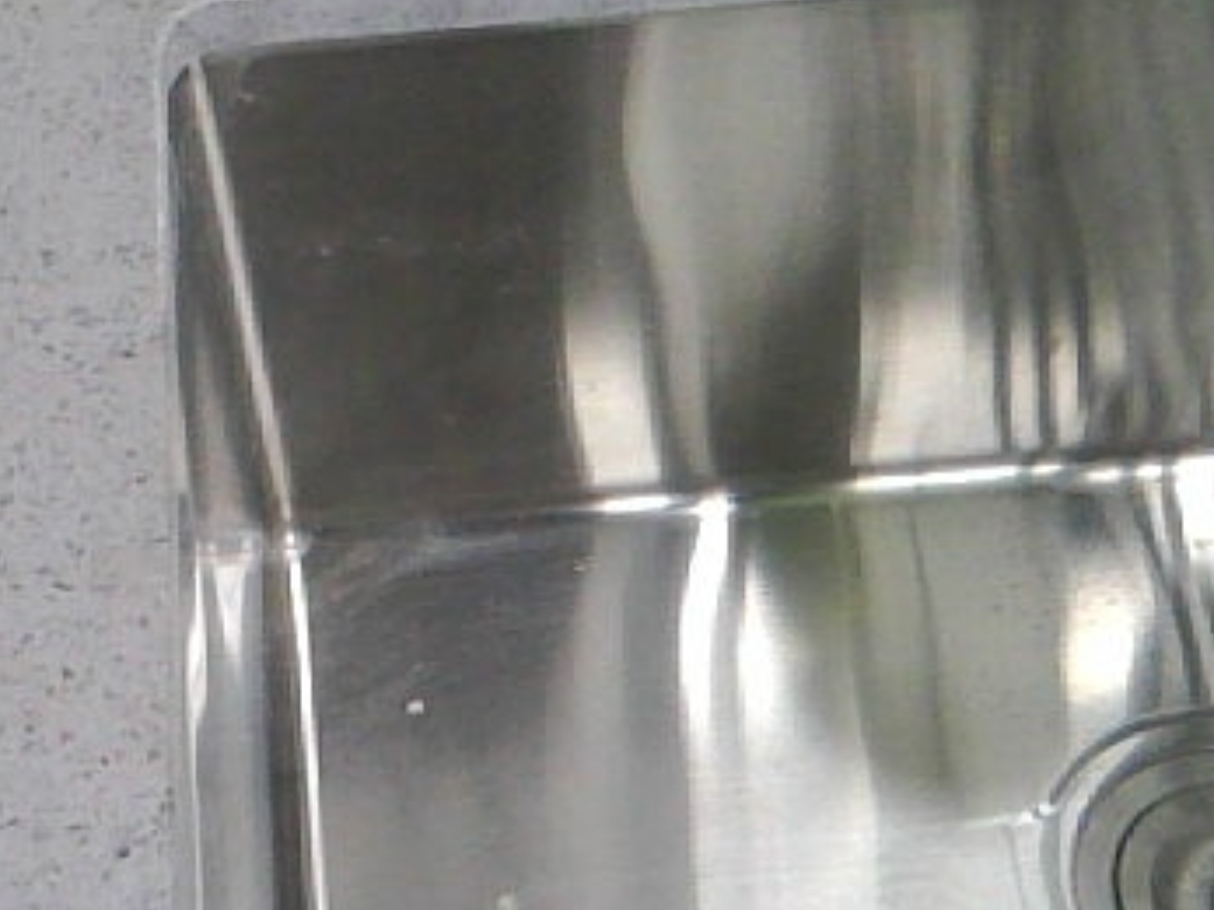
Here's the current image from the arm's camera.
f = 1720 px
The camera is 0.266 metres above the work surface.
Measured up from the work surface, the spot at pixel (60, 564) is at 0.000 metres.
